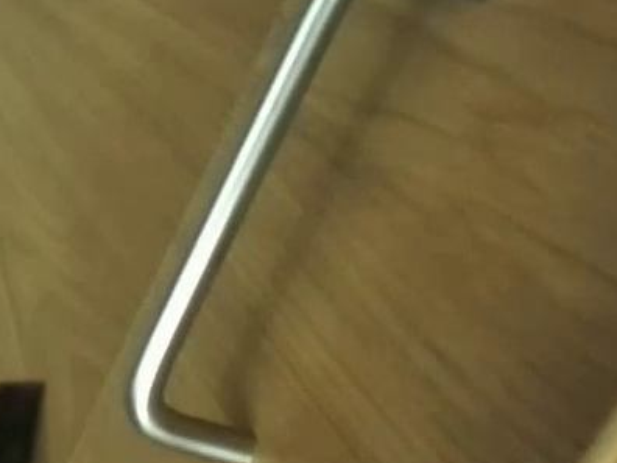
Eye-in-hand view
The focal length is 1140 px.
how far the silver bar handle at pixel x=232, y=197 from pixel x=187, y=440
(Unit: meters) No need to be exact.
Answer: 0.05 meters
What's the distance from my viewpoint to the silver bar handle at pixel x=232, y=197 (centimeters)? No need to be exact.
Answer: 24 centimeters
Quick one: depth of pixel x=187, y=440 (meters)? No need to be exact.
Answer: 0.24 meters
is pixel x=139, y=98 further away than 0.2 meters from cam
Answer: yep
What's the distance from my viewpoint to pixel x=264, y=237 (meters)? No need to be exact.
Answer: 0.26 meters
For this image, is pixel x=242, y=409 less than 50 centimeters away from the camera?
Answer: yep
